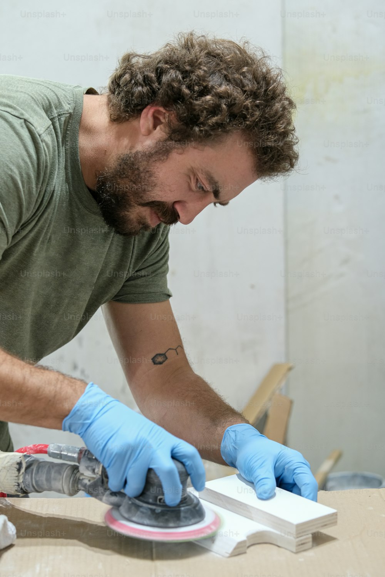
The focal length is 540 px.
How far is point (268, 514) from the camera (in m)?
1.047
